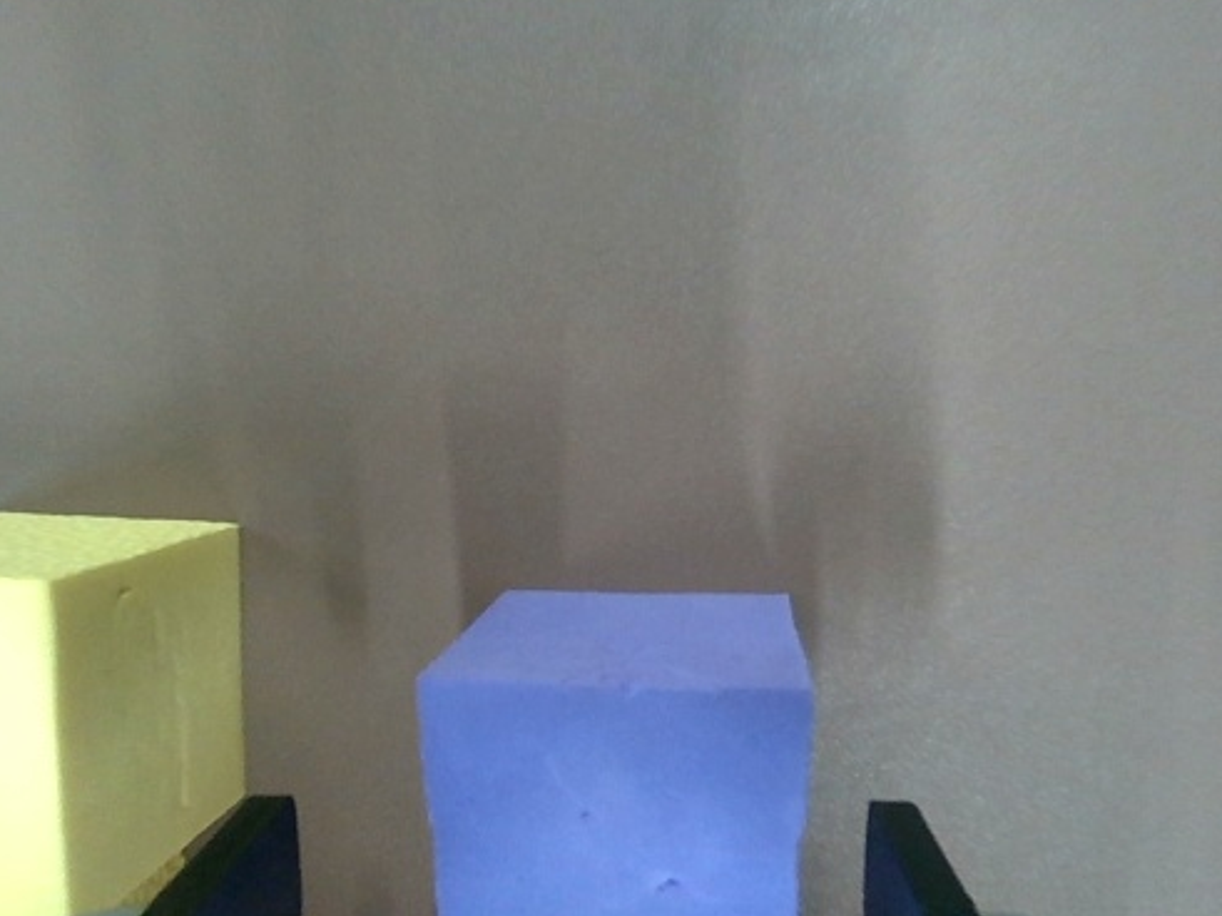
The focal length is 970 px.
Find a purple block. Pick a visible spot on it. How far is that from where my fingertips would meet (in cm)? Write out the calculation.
Where the fingertips would meet: pixel (581, 855), depth ≈ 16.4 cm
Purple block: pixel (615, 817), depth ≈ 13.9 cm
Forward = object depth - fingertip depth = 13.9 - 16.4 = -2.5 cm
Right of the fingertips ≈ 0.7 cm
Down from the fingertips ≈ -1.5 cm
Total distance = √(forward² + right² + down²) = √((-2.5)² + 0.7² + (-1.5)²) = 3.0 cm
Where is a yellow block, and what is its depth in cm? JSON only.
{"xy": [33, 718], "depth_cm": 15.3}
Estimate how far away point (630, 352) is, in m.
0.196
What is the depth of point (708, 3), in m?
0.187
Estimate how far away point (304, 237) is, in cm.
20.0
